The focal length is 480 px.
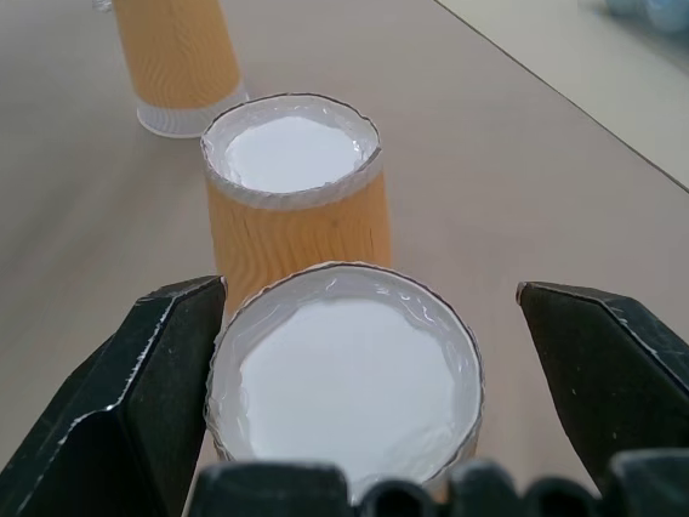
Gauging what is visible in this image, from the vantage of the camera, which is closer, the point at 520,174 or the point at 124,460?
the point at 124,460

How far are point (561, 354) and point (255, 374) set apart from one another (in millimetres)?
55

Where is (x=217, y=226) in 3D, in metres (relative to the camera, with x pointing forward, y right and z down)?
(0.155, -0.041, -0.010)

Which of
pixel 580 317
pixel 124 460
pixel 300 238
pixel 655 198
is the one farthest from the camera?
pixel 655 198

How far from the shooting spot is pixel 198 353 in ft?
0.286

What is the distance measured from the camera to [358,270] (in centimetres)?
10.5

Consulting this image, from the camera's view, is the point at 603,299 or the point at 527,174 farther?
the point at 527,174

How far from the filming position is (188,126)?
28.6 centimetres

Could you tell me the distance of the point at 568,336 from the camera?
85 mm

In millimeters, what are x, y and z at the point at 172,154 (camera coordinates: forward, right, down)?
(270, -97, -59)

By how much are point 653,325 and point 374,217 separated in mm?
98

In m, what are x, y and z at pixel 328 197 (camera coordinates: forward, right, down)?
(0.138, -0.005, -0.018)

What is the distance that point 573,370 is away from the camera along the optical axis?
0.271 ft

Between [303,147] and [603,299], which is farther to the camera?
[303,147]

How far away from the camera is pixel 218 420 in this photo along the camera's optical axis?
0.247 feet

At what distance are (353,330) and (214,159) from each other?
3.03 inches

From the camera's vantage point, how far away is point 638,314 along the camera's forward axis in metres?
0.071

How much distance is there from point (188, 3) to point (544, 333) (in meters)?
0.244

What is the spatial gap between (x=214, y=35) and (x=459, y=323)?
0.789 feet

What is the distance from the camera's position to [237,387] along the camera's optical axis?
0.079 metres

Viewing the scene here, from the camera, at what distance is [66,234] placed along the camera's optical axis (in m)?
0.225

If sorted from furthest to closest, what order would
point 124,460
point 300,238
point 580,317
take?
1. point 300,238
2. point 580,317
3. point 124,460

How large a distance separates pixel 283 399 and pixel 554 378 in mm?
51
